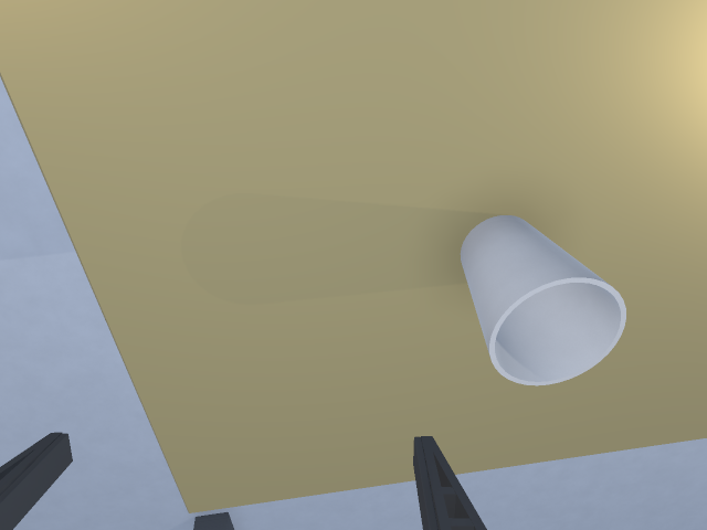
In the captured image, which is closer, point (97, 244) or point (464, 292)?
point (97, 244)

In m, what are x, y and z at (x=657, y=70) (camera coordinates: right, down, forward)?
(0.176, -0.113, 0.292)

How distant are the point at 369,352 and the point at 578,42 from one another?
24.5 cm

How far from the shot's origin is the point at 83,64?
25.6 centimetres

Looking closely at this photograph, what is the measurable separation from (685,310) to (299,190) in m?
0.321

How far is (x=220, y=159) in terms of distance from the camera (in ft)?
0.954

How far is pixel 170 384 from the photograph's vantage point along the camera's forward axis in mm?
379

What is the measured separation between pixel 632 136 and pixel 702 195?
0.255 ft

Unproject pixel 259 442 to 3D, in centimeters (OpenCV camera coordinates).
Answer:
(-8.0, 15.0, 42.5)

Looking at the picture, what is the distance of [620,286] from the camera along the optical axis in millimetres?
378

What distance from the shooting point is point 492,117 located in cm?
29.6

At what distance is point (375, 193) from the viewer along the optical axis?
314 mm

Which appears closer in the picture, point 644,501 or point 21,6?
point 21,6

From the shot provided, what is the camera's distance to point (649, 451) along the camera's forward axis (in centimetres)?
165.0

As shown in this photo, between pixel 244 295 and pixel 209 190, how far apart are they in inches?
3.11

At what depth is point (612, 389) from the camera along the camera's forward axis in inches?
17.36

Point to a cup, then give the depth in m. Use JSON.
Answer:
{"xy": [547, 319], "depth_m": 0.319}

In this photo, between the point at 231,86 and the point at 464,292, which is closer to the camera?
the point at 231,86
